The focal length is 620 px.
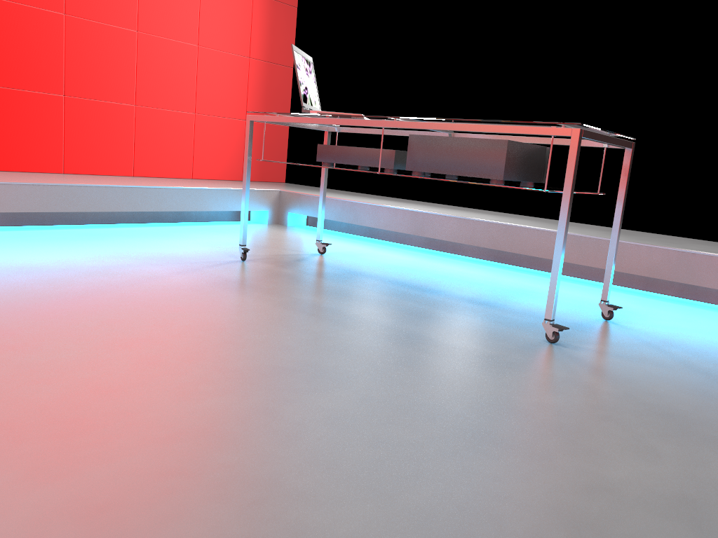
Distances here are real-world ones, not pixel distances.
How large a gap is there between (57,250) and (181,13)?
8.18ft

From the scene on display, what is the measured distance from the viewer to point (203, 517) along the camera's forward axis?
891 mm

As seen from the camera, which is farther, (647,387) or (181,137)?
(181,137)

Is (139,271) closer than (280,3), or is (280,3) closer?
(139,271)

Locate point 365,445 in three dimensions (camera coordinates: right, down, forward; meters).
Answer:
(0.01, 0.33, 1.16)

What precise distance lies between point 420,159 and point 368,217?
1.58 metres

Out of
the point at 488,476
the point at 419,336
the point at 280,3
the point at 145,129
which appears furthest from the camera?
the point at 280,3

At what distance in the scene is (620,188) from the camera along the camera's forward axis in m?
2.32

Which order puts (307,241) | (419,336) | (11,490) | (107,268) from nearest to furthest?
(11,490)
(419,336)
(107,268)
(307,241)

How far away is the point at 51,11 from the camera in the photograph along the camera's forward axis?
385cm

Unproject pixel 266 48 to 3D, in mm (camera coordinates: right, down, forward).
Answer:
(-773, -1835, 5173)

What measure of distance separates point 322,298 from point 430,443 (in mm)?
1178

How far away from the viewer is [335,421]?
4.12ft

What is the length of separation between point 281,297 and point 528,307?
992 mm

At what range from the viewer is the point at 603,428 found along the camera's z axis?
1344mm

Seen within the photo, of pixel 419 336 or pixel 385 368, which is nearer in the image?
pixel 385 368

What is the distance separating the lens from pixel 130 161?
443cm

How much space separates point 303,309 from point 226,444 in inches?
40.4

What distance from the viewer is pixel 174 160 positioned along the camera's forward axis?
4.71 m

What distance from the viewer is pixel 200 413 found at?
1.23 meters

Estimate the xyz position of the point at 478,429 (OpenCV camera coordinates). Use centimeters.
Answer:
(25, 33, 128)

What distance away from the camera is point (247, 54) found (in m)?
5.04

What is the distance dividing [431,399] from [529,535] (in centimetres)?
52
